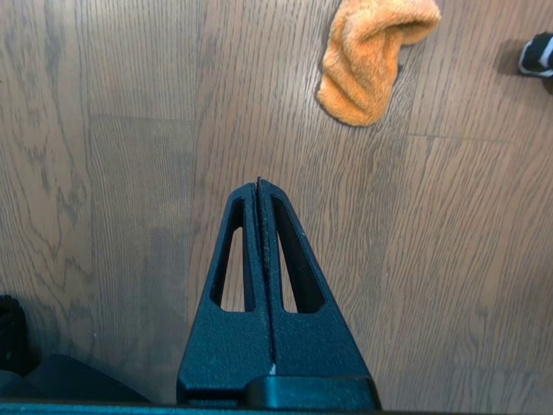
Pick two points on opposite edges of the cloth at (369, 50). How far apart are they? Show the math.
Actual size ≈ 8.0 cm
Endpoints: (331, 27), (397, 67)
Apparent size = √((397 - 331)² + (67 - 27)²) = 77 px
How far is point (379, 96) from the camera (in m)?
0.376
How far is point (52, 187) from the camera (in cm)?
47.1
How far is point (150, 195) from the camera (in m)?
0.466
